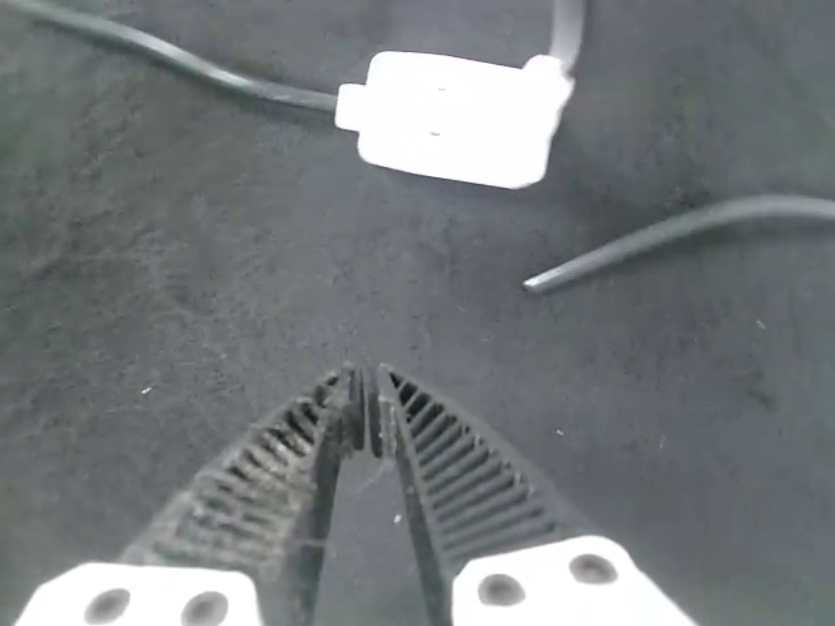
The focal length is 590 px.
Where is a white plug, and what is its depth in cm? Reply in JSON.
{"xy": [439, 116], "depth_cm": 16.7}
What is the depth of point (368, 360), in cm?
17.9
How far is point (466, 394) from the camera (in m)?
0.182
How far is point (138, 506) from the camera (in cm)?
17.6
